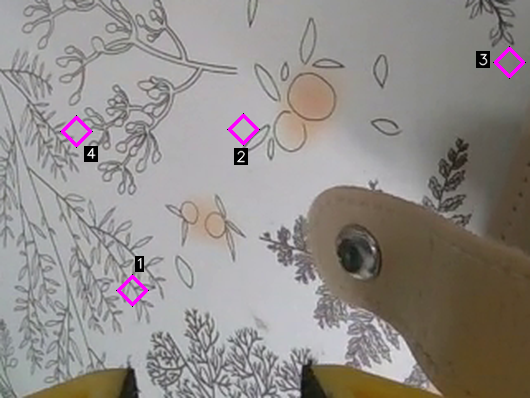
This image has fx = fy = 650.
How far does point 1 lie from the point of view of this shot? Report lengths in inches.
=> That's 8 inches.
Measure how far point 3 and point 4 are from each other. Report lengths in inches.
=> The distance is about 5 inches.
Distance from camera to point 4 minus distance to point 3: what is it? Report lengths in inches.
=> 3 inches behind.
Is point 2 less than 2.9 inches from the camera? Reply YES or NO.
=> NO
